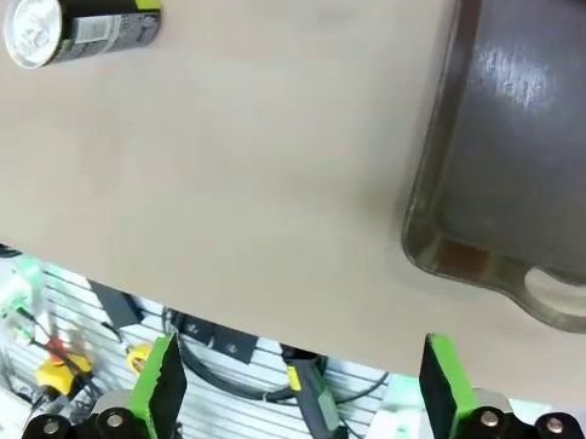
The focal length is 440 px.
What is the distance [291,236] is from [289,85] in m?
0.119

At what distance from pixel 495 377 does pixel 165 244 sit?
324 millimetres

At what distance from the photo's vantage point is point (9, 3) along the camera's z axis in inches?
13.04

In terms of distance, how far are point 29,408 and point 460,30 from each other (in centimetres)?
104.1

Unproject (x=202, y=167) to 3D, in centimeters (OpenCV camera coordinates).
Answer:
(-7.2, -4.2, 34.5)

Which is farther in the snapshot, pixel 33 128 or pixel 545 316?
pixel 33 128

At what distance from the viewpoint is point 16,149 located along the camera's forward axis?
0.397m

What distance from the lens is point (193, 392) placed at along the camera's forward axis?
2.258ft

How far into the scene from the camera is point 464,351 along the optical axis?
349mm

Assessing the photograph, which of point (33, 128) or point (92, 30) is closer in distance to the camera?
point (92, 30)

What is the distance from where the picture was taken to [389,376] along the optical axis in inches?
22.01

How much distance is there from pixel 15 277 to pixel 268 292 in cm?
54.9

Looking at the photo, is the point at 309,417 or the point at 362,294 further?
the point at 309,417

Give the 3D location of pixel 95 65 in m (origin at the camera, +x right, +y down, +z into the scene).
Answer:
(-0.169, -0.131, 0.334)

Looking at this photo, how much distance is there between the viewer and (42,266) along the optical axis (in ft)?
2.202

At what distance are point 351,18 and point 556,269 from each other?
23.7 centimetres

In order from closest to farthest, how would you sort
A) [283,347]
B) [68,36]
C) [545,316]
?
[68,36] < [545,316] < [283,347]

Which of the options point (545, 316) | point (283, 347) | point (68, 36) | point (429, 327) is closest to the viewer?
point (68, 36)

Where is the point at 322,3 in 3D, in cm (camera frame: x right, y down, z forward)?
(2.0, -14.6, 27.1)

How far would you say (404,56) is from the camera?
0.889ft

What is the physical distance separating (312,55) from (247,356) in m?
0.450

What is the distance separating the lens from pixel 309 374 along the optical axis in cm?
53.8

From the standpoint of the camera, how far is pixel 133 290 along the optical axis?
0.424 meters
